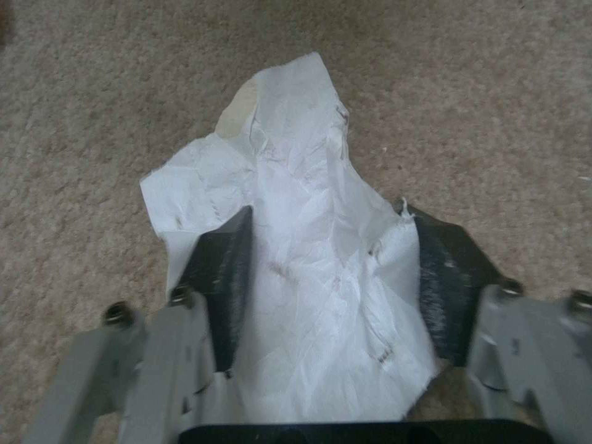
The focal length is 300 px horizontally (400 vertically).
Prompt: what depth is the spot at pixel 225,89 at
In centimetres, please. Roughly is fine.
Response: Roughly 16 cm from the viewpoint.

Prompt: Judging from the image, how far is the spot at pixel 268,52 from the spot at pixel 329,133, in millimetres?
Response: The distance is about 60 mm.

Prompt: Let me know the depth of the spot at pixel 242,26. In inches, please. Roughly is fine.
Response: Estimated at 7 in.

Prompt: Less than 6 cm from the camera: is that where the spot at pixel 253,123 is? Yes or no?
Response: no

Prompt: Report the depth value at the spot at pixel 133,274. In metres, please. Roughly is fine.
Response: Somewhere near 0.14 m.

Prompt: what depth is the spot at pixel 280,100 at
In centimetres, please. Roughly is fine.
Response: The depth is 14 cm.

